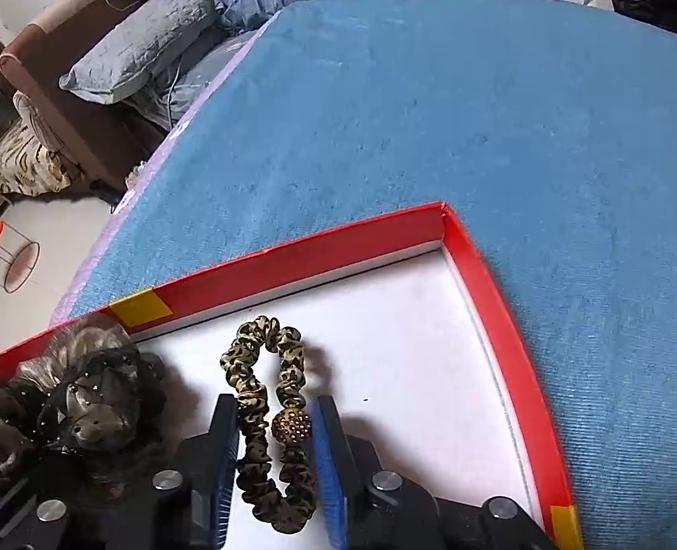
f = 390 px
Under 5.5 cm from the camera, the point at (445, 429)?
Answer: no
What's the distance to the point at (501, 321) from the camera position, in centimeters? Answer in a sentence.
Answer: The estimated depth of the point at (501, 321) from the camera is 12.2 cm.
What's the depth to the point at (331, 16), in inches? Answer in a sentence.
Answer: The range from the camera to the point at (331, 16) is 13.2 in.
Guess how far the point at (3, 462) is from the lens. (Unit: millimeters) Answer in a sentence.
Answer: The distance between the lens and the point at (3, 462) is 82 mm.
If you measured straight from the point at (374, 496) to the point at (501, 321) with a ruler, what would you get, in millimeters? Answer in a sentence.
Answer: In the real scene, the point at (374, 496) and the point at (501, 321) are separated by 76 mm, point to point.
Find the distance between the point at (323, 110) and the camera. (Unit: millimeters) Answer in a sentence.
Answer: Seen from the camera, the point at (323, 110) lies at a depth of 244 mm.
